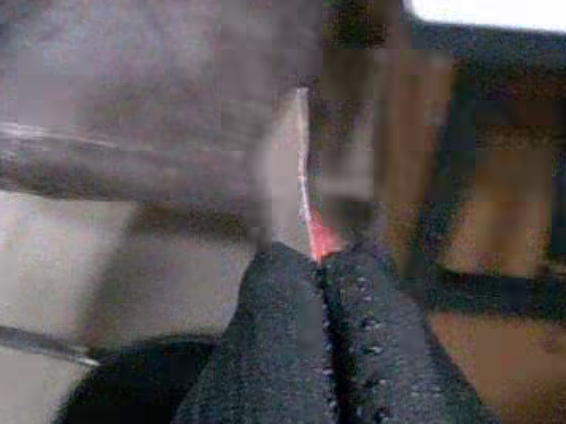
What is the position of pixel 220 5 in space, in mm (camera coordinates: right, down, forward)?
(-83, -274, 848)

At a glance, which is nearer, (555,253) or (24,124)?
(555,253)

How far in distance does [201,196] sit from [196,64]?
195 millimetres

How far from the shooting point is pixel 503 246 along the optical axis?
0.450m

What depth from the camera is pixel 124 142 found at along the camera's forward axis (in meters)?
0.637

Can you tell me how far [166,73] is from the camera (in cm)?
73.0

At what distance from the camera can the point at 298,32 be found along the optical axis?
2.642 feet

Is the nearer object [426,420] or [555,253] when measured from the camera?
[426,420]

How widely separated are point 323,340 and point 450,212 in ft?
1.109

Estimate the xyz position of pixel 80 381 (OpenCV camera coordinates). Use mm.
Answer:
(-204, 171, 637)

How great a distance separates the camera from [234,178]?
2.036ft

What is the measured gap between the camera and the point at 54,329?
0.971 metres

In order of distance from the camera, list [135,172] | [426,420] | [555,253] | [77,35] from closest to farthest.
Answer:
[426,420] < [555,253] < [135,172] < [77,35]

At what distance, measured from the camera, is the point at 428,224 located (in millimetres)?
401

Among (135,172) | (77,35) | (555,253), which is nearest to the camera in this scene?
(555,253)

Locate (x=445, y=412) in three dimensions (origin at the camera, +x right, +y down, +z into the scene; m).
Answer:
(0.016, 0.019, 0.062)

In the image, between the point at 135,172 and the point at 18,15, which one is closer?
the point at 135,172

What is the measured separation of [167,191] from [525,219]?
0.344 metres

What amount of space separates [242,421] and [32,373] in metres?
0.955

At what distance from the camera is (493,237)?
0.448 metres

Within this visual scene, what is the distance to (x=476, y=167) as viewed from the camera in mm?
366

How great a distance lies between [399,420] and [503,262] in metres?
0.421

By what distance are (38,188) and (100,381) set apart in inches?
8.46
